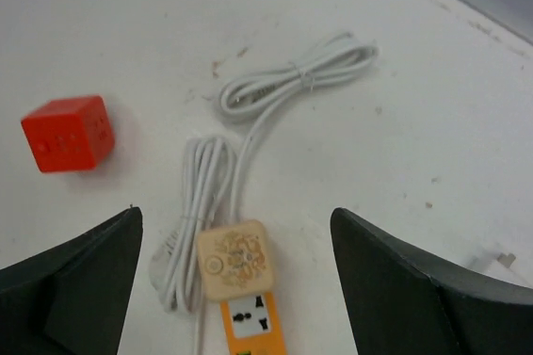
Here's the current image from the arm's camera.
Tell me how wide the beige cube plug is. I need it in centimeters.
Approximately 5.5 centimeters.
Along the viewing direction, how far away is the orange socket strip? I need it in centimeters.
The depth is 32.9 centimeters.
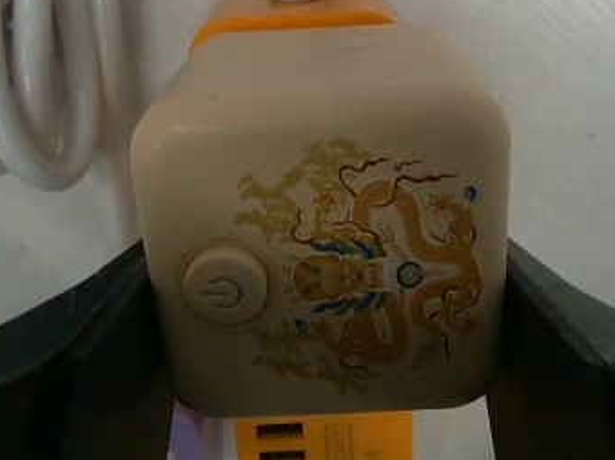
Tell me how wide the beige cube-shaped plastic socket is. I need it in centimeters.
Approximately 5.5 centimeters.
Along the viewing direction, how far away is the beige cube-shaped plastic socket? I need it in centimeters.
The depth is 10.3 centimeters.
